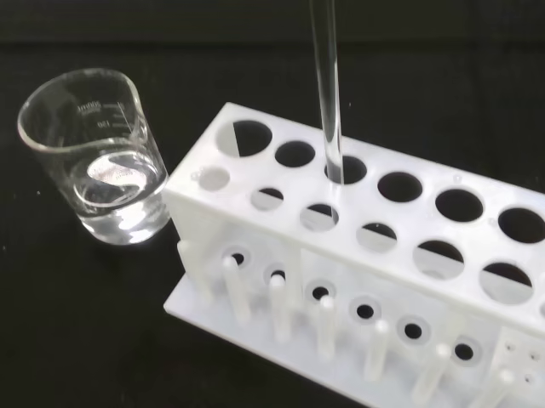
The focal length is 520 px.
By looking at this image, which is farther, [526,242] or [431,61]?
[431,61]

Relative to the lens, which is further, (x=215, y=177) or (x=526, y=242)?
(x=526, y=242)

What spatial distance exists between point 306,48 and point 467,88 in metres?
0.14

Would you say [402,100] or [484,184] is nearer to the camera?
[484,184]

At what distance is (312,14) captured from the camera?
17.9 cm

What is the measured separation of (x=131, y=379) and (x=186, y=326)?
0.04m

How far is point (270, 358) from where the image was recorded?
29.4 cm

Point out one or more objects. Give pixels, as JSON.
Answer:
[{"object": "glass rod", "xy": [326, 93]}]

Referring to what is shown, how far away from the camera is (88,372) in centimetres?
30.1

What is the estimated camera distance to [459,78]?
16.55 inches

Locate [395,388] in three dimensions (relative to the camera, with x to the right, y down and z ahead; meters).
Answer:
(0.063, 0.097, 0.276)

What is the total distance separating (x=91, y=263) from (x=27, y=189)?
0.297 ft

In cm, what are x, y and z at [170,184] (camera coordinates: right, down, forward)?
(-5.3, -1.1, 26.5)

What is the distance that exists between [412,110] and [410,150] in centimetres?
4.0

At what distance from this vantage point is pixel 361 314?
30.5 centimetres

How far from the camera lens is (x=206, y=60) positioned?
45.9 cm

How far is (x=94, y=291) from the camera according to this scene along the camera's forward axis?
0.33 m

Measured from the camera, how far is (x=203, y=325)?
309mm
